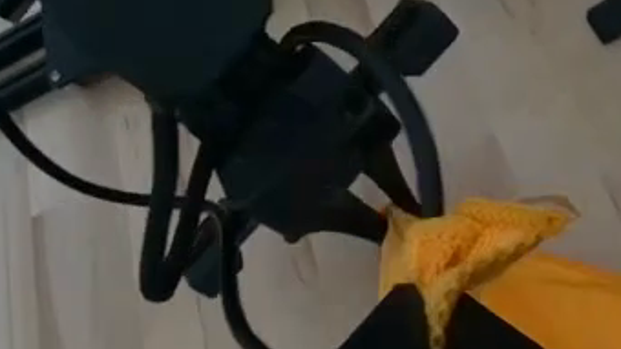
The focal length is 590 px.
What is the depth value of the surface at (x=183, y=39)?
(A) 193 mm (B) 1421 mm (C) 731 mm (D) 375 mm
A
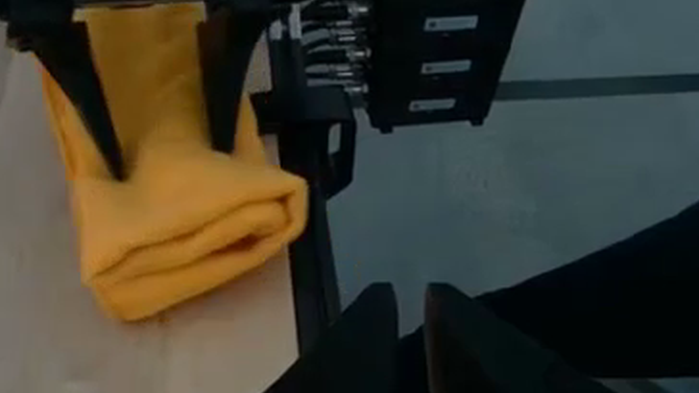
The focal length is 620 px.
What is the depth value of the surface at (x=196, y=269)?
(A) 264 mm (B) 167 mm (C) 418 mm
A
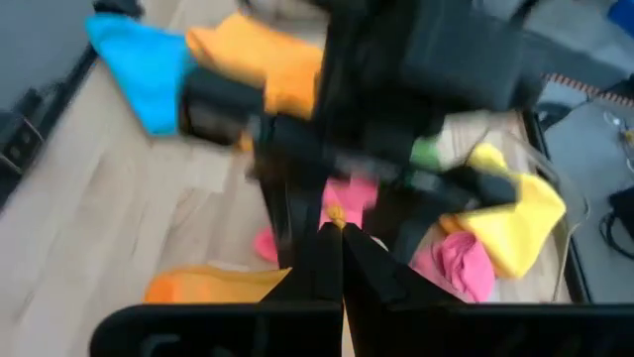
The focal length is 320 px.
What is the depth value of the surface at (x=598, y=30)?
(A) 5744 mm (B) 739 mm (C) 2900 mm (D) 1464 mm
C
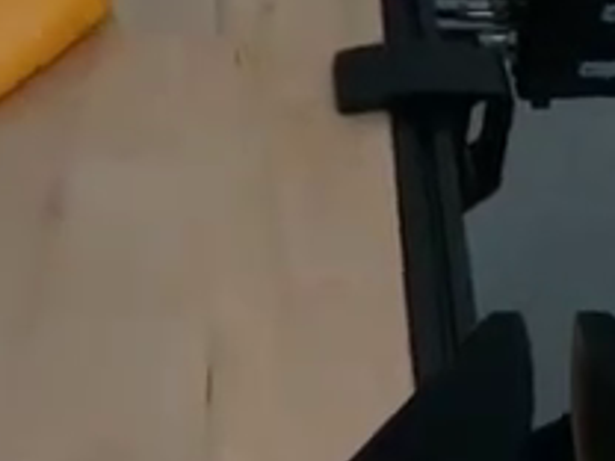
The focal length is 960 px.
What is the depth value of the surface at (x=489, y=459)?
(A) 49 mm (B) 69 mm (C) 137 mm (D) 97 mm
B
